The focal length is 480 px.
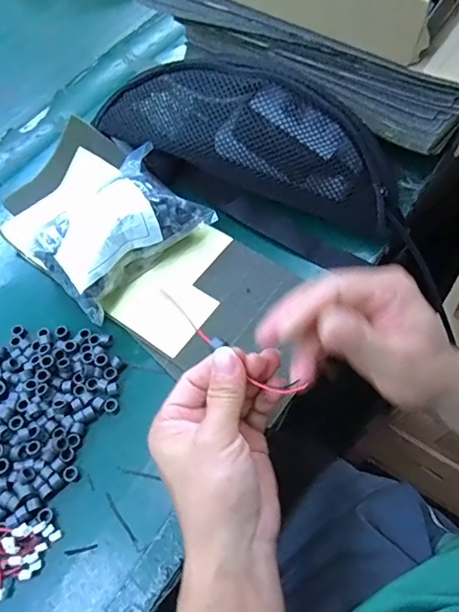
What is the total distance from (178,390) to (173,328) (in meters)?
0.090

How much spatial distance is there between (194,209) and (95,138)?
0.417ft

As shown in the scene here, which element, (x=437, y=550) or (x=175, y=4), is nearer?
(x=437, y=550)

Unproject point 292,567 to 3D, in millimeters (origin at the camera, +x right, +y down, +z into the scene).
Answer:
(54, 222, 406)

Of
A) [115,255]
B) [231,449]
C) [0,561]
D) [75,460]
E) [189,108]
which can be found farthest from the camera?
[189,108]

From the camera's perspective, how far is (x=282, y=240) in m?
0.425

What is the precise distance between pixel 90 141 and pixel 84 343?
19.4 cm

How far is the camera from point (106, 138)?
442 millimetres

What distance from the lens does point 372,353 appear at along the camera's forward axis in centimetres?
25.9

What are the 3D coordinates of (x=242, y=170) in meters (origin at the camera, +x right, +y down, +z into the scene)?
(0.011, -0.121, 0.428)

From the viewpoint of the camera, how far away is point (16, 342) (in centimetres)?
38.0

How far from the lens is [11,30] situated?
614mm

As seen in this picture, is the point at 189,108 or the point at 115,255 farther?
the point at 189,108

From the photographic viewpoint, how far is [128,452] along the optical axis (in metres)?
0.346

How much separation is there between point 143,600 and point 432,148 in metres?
0.420

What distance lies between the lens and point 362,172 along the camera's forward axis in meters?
0.395

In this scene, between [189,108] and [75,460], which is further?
[189,108]

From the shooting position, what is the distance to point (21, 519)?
12.38 inches

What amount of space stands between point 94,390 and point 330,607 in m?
0.254

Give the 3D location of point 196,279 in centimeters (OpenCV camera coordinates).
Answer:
(-2.8, -2.2, 40.4)

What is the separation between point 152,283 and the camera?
406mm

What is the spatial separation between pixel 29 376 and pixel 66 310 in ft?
0.219

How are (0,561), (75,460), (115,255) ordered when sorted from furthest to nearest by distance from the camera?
(115,255) > (75,460) > (0,561)
